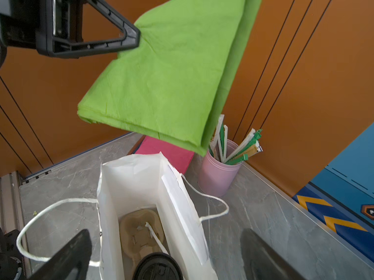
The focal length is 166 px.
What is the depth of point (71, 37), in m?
0.154
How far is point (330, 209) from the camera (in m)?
0.510
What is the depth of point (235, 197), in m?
0.559
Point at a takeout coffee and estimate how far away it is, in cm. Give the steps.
Location: (157, 274)
Opposite edges: (134, 273), (181, 273)
Size in the image = 181 - 134 = 47 px
Actual size ≈ 7.9 cm
Depth = focal length * actual size / size in the image = 166 * 7.9 / 47 = 27.9 cm
